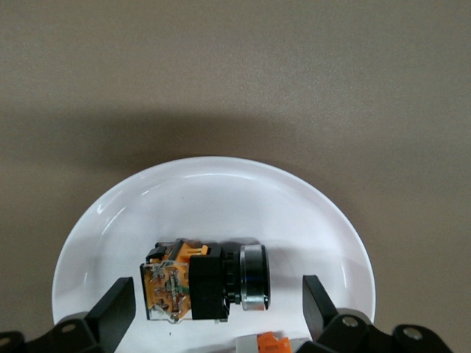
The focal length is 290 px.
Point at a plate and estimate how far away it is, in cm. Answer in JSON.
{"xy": [216, 198], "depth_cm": 16.4}
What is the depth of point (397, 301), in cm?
18.7
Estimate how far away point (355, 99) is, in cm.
15.9
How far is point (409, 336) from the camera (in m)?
0.093
